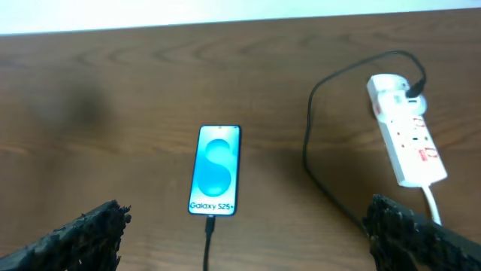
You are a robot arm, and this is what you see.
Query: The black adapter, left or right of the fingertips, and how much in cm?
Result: Right by 27.1 cm
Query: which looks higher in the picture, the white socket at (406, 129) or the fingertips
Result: The white socket at (406, 129)
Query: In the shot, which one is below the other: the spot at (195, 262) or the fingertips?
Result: The spot at (195, 262)
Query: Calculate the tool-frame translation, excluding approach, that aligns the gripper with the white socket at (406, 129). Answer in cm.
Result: Right by 27.2 cm / down by 8.4 cm
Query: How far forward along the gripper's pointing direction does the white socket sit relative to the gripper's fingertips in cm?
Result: ~29.1 cm
